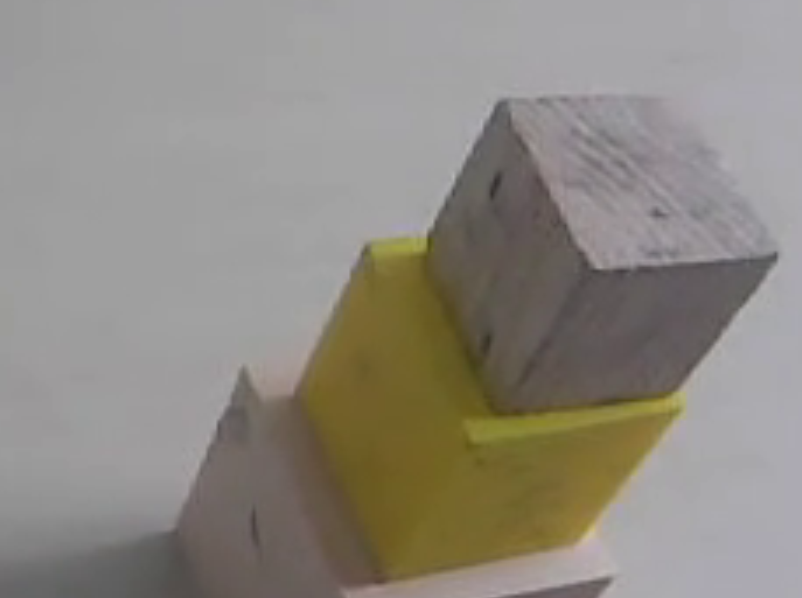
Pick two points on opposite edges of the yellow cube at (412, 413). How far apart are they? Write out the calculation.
Real size ≈ 8.1 cm
Opposite edges: (314, 354), (593, 523)
Apparent size = √((593 - 314)² + (523 - 354)²) = 326 px
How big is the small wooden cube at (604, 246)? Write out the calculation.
Real size ≈ 7.2 cm
Opposite edges: (433, 268), (760, 227)
Apparent size = √((760 - 433)² + (268 - 227)²) = 330 px
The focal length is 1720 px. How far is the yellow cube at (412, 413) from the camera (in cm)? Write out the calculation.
Depth = focal length × real size / apparent size = 1720 × 8.1 / 326 = 42.7 cm
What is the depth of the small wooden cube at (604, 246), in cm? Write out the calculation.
Depth = focal length × real size / apparent size = 1720 × 7.2 / 330 = 37.5 cm
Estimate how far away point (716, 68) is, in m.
0.739
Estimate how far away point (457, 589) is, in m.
0.426
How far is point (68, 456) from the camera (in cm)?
51.5
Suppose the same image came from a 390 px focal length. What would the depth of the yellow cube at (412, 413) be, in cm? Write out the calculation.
Depth = focal length × real size / apparent size = 390 × 8.1 / 326 = 9.7 cm
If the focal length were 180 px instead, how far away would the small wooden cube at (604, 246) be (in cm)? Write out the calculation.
Depth = focal length × real size / apparent size = 180 × 7.2 / 330 = 3.9 cm
